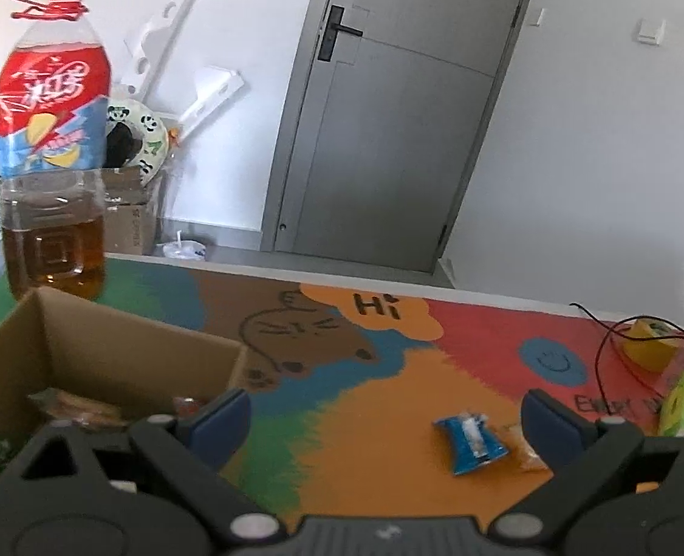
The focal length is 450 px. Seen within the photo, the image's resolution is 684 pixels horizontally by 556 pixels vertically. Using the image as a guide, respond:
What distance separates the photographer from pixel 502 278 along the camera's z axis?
64.42 inches

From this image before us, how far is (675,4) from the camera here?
805 mm

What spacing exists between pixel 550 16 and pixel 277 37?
107.5cm

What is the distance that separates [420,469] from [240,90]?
1.691 m

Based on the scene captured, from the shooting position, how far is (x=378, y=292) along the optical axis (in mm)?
543

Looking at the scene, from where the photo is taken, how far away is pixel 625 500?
5.6cm

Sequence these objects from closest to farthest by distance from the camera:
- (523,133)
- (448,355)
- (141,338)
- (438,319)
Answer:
(141,338) < (448,355) < (438,319) < (523,133)

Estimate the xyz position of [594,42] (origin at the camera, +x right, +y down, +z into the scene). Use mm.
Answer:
(806, -786, 1166)

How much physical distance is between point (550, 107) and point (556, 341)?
3.997 ft

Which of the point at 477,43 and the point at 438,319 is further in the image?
the point at 477,43

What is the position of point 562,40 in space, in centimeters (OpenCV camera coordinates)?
(78.1, -87.9, 133.7)

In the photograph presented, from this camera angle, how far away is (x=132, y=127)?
1.414m

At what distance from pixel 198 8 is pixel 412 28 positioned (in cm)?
86.0

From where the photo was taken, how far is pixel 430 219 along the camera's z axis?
209.6cm

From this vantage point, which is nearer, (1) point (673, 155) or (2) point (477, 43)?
(1) point (673, 155)

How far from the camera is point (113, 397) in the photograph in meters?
0.279

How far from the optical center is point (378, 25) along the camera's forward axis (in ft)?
5.258

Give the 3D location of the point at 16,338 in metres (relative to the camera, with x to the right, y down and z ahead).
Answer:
(-0.208, 0.036, 0.230)

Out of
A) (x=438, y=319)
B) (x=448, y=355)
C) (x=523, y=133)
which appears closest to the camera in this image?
(x=448, y=355)

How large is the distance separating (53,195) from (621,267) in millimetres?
1219

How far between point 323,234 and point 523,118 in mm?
1018

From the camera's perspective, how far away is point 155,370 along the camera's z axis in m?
0.263

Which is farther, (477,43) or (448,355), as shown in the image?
(477,43)
